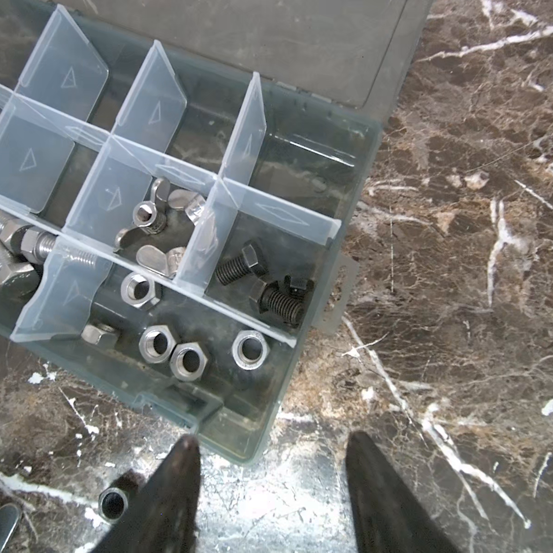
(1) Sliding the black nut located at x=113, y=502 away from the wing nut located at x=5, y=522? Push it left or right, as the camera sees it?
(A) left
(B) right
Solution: (B) right
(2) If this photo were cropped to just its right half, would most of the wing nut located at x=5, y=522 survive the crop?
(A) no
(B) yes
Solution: (A) no
